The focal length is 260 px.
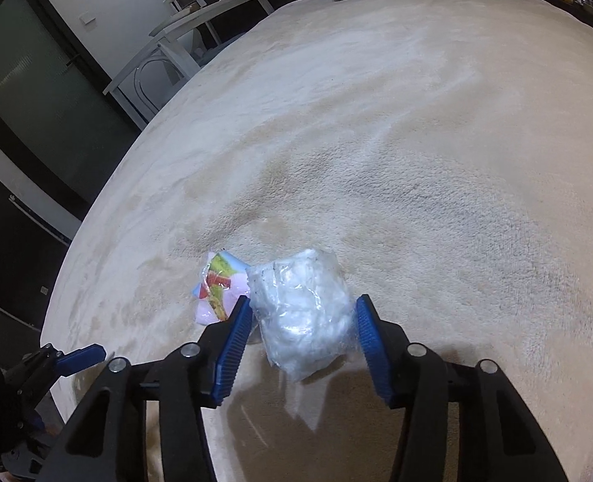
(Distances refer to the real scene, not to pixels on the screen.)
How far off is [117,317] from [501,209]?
0.30 metres

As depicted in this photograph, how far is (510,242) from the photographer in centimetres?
9.3

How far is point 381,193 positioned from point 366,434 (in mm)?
126

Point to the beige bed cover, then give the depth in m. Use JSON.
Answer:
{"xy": [450, 151], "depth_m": 0.126}

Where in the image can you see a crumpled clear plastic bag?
(302, 313)

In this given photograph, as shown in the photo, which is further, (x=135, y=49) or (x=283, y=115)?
(x=135, y=49)

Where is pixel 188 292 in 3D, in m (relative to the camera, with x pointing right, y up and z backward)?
(-0.080, -0.038, -0.175)

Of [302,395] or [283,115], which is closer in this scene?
[302,395]

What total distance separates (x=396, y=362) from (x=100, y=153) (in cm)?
153.3

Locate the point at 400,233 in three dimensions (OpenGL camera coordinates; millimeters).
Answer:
(54, 4, -127)

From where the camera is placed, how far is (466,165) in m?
0.12

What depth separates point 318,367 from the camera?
106 millimetres

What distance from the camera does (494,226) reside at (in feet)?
0.33

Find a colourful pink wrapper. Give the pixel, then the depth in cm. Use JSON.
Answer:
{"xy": [219, 292], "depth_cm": 14.2}

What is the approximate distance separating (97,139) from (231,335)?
149.8cm

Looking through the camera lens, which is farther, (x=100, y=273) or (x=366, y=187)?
(x=100, y=273)

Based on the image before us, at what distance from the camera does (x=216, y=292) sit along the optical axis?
143 mm

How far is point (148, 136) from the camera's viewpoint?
46.2cm

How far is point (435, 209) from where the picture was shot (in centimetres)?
11.9

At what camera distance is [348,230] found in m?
0.14
